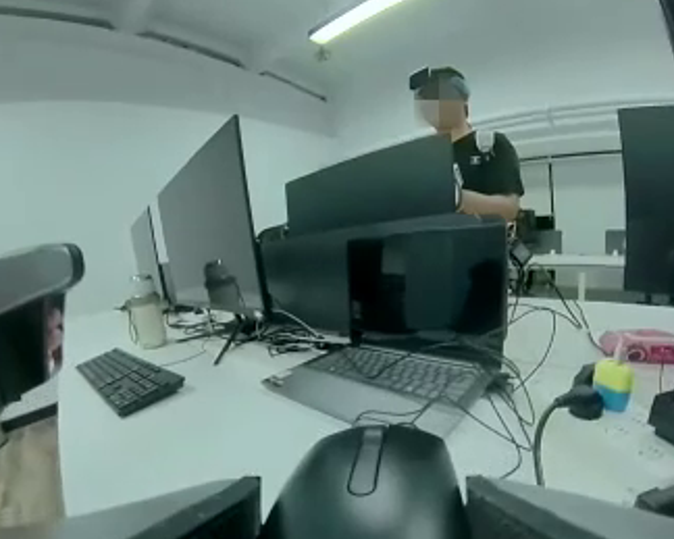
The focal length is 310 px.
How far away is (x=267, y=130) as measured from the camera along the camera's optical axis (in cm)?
402.6

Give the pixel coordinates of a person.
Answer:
(467,157)

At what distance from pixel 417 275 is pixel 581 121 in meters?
3.146

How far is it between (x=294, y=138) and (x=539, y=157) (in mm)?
3142

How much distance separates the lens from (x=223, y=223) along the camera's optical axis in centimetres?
63.0

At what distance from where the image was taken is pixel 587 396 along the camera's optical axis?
23.7 centimetres

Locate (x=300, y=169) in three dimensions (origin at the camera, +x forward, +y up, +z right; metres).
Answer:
(4.397, 1.402, -0.510)

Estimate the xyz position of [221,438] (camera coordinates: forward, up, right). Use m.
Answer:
(0.349, -0.208, -0.151)

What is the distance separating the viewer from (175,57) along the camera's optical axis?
3118 millimetres

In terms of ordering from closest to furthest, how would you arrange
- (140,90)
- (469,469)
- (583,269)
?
(469,469) → (583,269) → (140,90)

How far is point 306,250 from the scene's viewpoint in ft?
2.529

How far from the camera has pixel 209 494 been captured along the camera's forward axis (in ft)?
0.212

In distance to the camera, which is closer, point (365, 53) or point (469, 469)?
point (469, 469)

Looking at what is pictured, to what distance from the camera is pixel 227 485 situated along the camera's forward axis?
0.235ft

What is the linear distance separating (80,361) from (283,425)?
0.809m

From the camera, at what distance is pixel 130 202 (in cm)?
264.5

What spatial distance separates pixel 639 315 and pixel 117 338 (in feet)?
5.536

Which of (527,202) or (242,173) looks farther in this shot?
(527,202)
